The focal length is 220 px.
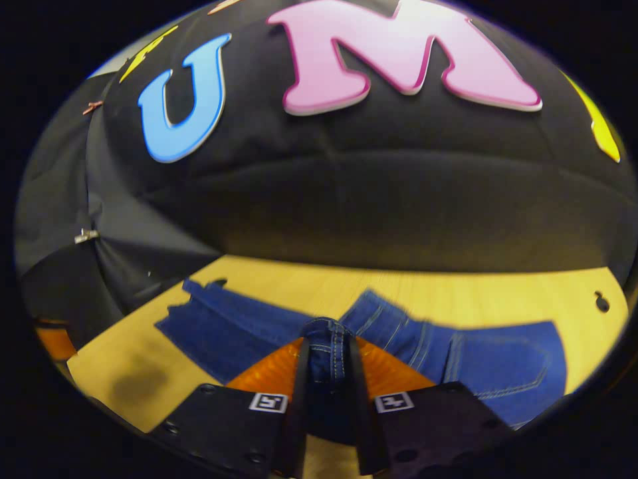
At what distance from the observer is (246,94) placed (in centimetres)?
24.7

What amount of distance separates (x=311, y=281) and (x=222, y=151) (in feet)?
1.051

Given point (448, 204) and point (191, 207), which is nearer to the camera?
point (448, 204)

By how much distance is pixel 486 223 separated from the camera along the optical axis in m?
0.259

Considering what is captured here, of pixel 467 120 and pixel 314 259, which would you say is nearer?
pixel 467 120

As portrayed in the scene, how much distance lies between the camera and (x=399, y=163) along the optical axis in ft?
0.855

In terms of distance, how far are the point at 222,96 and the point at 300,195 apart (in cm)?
25.4

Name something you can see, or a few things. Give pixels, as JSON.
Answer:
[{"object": "table", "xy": [471, 300]}, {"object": "jeans", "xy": [483, 372]}]

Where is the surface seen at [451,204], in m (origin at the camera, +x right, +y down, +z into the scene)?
(0.196, -0.060, 0.268)

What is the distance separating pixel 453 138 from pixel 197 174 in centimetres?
46.9

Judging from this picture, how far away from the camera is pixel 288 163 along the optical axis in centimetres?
31.5

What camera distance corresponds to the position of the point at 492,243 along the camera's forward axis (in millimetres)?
274

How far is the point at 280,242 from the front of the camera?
43.9 centimetres

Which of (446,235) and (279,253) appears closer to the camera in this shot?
(446,235)

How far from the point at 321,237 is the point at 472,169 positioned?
289 millimetres

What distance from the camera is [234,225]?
44.9 centimetres

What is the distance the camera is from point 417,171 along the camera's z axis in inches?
10.19

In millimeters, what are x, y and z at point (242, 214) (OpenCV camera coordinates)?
(-158, -59, 420)
